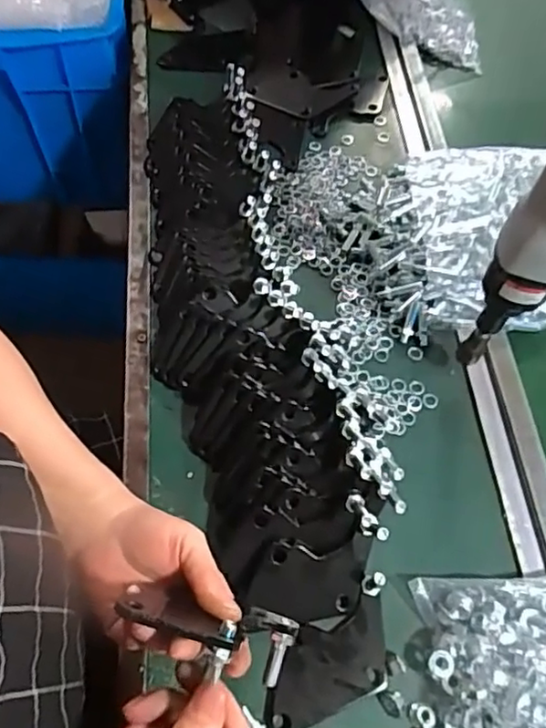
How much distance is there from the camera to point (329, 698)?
1.362 feet

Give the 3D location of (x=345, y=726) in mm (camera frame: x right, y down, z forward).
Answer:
(44, 234, 409)

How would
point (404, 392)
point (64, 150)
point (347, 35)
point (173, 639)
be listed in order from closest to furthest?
1. point (173, 639)
2. point (404, 392)
3. point (347, 35)
4. point (64, 150)

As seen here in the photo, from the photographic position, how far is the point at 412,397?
527 mm

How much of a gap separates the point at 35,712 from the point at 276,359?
0.30 m

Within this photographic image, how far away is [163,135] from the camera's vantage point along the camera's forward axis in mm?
633

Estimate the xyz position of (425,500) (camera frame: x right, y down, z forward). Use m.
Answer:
(0.113, 0.105, 0.496)

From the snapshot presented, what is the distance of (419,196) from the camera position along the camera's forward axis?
1.954ft

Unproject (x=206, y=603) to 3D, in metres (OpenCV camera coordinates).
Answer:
(-0.037, 0.129, 0.329)

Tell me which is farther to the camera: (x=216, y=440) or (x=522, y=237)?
(x=216, y=440)

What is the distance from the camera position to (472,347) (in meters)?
0.51

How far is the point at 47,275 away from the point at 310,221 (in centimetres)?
64.7

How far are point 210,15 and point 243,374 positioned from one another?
0.48m

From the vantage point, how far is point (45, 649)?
0.980 ft

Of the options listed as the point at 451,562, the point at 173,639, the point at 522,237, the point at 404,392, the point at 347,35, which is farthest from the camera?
the point at 347,35

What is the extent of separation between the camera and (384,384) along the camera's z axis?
1.741ft

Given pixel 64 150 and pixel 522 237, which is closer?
pixel 522 237

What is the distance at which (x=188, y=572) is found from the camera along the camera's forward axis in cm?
34.7

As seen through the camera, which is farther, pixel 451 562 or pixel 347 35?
pixel 347 35

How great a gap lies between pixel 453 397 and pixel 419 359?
0.04m

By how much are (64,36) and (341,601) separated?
25.72 inches

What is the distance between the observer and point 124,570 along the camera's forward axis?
362mm

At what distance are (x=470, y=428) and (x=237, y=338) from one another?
0.652ft
